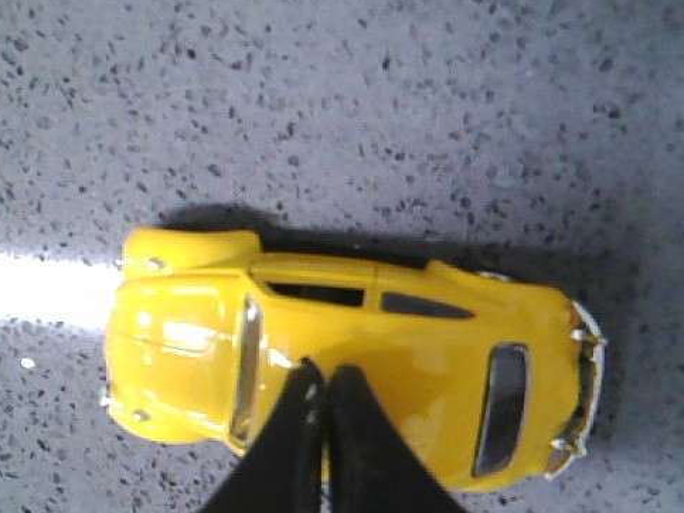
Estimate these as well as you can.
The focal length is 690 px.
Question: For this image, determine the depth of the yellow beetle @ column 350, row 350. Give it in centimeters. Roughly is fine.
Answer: 13 cm

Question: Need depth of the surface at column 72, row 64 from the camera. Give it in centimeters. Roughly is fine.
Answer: 17 cm

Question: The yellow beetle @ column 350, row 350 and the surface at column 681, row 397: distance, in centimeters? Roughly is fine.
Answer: 9 cm

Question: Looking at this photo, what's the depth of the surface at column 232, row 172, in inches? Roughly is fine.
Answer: 7 in

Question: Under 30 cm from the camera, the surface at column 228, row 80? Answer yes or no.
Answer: yes

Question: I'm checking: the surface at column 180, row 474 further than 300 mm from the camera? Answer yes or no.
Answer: no

